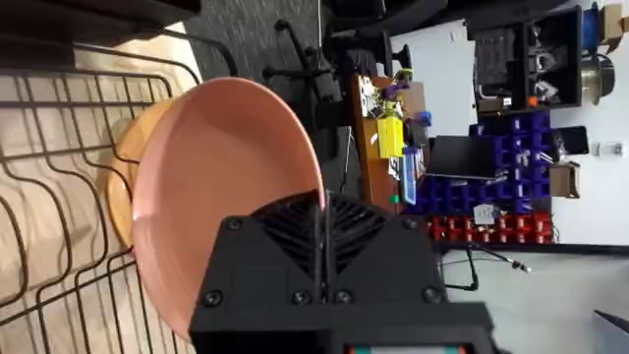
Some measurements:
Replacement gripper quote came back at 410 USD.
What distance is the point at 432,54 from the camera at in feet?
11.9
what is distance of the point at 100,283 to the camera
Use feet.
1.0
Next, the distance between the pink plate at 226,187 and the point at 480,104. Use feet.
12.8
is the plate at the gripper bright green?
No, the plate at the gripper is pink.
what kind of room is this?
A cluttered workshop or lab
Distance of the pink plate at 226,187 from the lens in feet?
0.7
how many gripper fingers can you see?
There are two gripper fingers.
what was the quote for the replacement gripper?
The quote was 410 USD.
